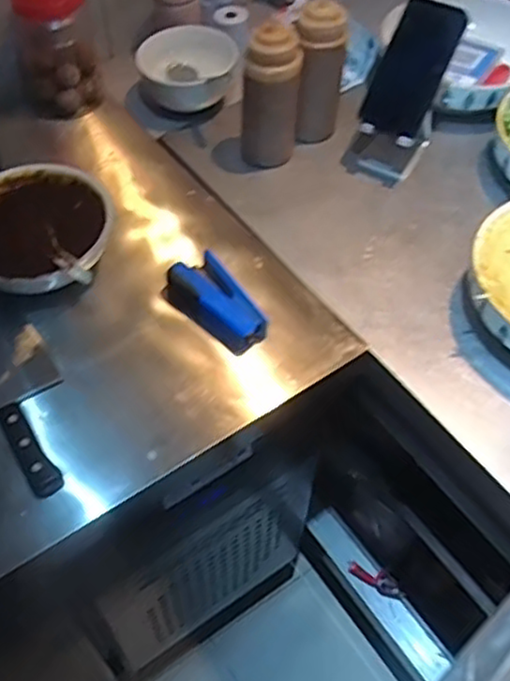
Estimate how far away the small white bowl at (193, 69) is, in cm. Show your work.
Edges: (134, 60), (239, 60)
Real size: about 14.5 cm
Apparent size = 239 - 134 = 105 px
Focal length: about 690 px
Distance = focal length * real size / apparent size = 690 * 14.5 / 105 = 95.3 cm
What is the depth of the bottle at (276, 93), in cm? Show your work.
Edges: (276, 19), (262, 168)
Real size: about 18.2 cm
Apparent size = sqrt((276 - 262)^2 + (168 - 19)^2) = 150 px
Distance = focal length * real size / apparent size = 690 * 18.2 / 150 = 83.7 cm
